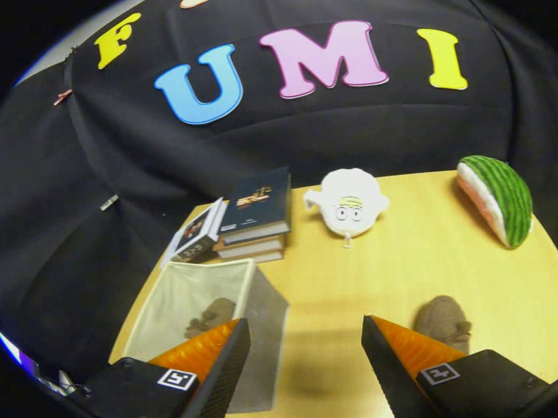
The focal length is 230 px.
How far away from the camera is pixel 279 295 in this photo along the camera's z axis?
0.387 m

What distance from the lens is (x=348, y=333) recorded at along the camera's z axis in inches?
12.66

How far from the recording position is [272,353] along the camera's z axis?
303 millimetres

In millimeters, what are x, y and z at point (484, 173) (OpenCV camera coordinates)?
(418, -102, 335)

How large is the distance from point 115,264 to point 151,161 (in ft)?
1.790

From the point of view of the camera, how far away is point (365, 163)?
2.555ft

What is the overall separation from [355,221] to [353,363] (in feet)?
1.058

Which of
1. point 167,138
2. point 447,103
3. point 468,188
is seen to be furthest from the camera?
point 167,138

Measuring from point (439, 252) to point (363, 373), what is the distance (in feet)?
1.005

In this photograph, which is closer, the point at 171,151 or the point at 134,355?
the point at 134,355

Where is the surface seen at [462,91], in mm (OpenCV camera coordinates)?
(614, -507, 515)

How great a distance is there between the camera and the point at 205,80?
25.67 inches

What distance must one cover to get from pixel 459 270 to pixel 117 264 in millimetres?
1217

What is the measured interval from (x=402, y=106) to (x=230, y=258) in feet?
2.456

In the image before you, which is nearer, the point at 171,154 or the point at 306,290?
the point at 306,290

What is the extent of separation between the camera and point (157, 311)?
0.334m

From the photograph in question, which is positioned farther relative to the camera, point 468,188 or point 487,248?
point 468,188

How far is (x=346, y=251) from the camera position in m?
0.482

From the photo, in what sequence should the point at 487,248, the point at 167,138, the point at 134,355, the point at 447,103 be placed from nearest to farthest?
the point at 134,355, the point at 487,248, the point at 447,103, the point at 167,138

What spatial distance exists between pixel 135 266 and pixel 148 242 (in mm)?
154

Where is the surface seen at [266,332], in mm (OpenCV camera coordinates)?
(-25, 213, 305)

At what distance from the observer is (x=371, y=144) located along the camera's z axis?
0.731 m

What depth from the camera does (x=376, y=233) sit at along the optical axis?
1.622 feet
